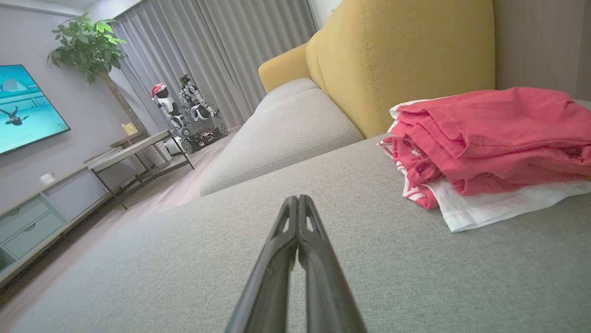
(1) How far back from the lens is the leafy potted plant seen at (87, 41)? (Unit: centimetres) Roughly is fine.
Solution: Its depth is about 247 cm.
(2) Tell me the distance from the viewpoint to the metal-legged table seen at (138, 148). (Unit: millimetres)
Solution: 2010 mm.
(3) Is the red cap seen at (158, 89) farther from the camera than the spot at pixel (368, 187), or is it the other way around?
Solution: The red cap seen at (158, 89) sits farther back.
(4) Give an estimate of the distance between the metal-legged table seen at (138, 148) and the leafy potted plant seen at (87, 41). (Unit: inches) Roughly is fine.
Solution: 67 in
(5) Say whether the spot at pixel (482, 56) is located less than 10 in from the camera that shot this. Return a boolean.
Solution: false
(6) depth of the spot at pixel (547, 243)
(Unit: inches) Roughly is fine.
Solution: 7 in.
